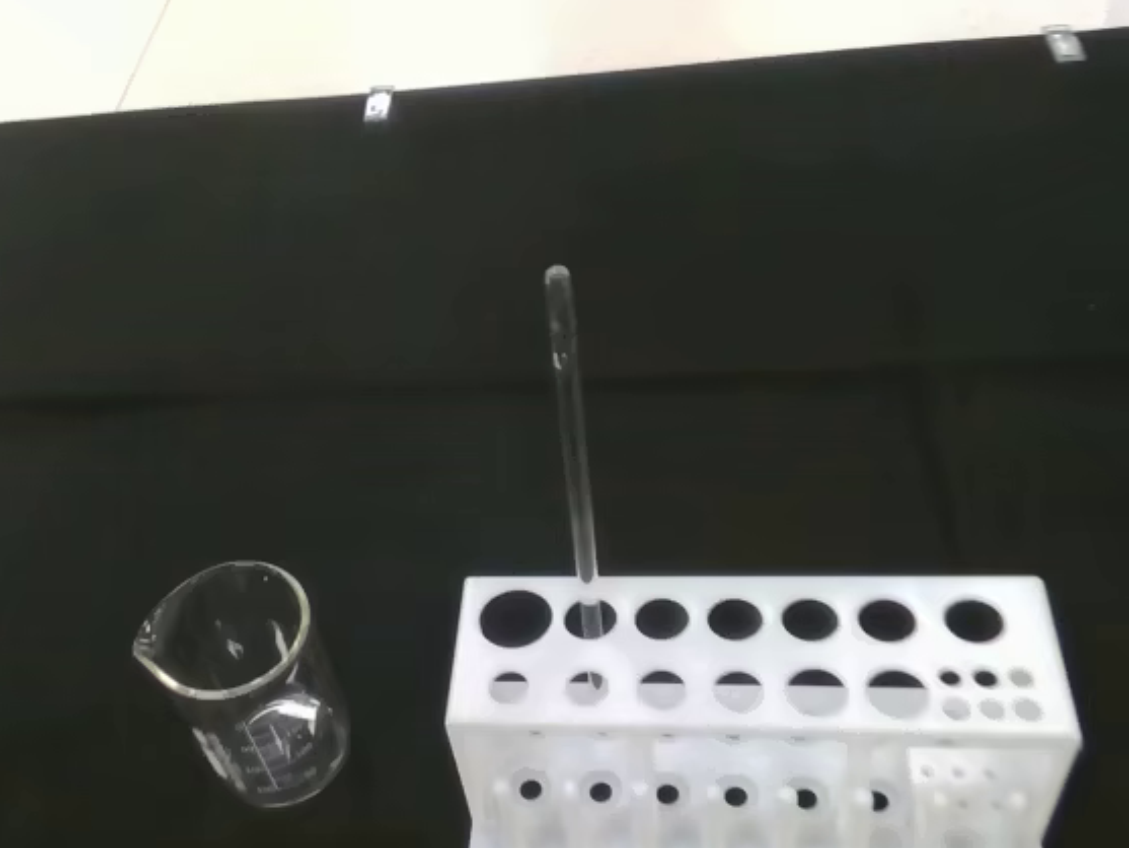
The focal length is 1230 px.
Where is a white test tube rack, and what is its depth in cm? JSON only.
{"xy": [753, 749], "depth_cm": 47.1}
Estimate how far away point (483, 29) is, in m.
1.03
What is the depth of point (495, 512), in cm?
65.9
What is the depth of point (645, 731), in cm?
46.3
